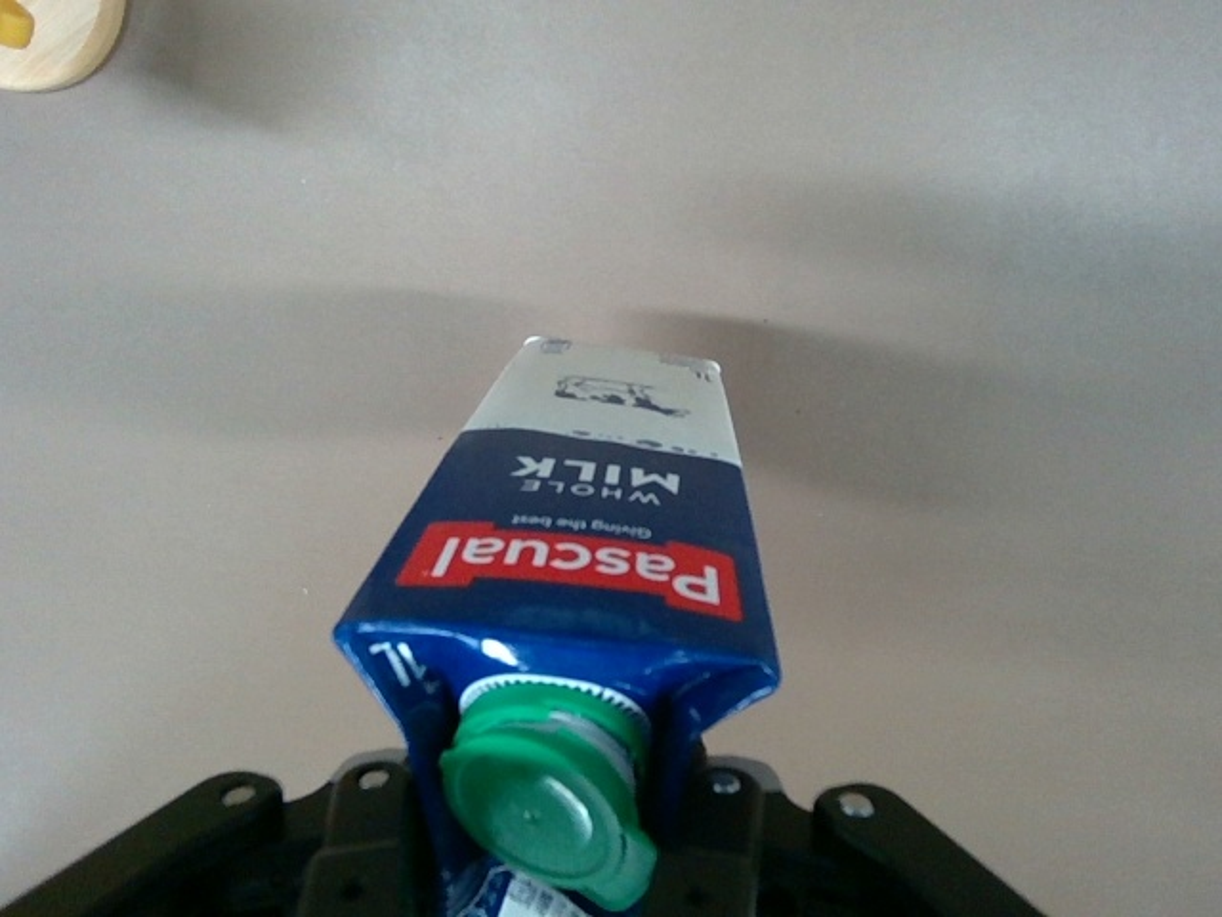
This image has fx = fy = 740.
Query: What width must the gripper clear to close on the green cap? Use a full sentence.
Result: The span of the green cap from edge to edge is 3.1 centimetres.
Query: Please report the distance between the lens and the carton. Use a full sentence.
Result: In this image, the depth of the carton is roughly 13.7 centimetres.
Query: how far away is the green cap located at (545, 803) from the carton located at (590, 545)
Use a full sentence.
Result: The carton and the green cap are 4.5 centimetres apart.
